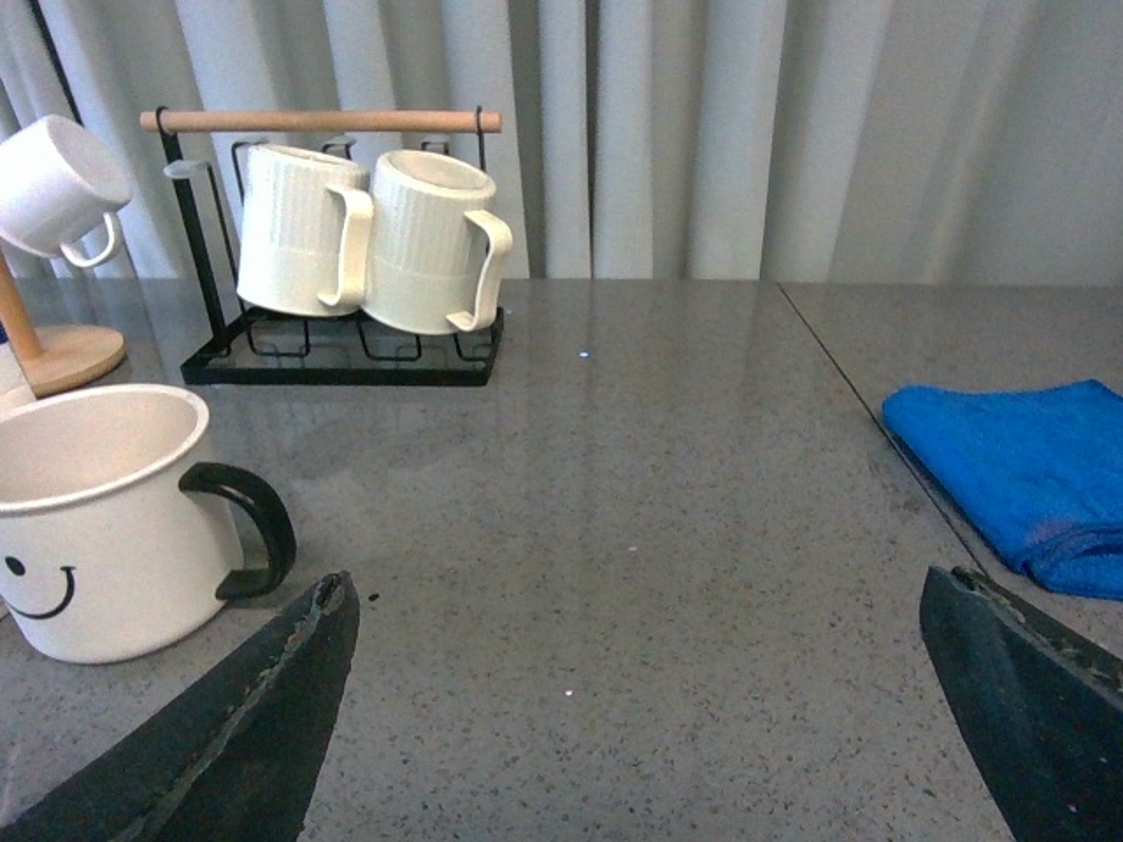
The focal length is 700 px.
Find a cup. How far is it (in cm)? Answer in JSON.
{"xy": [111, 516], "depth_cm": 25.3}
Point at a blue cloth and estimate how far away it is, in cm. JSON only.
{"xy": [1027, 463], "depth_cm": 38.8}
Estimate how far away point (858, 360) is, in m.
0.558
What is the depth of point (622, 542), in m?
0.359
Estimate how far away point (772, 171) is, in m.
0.717
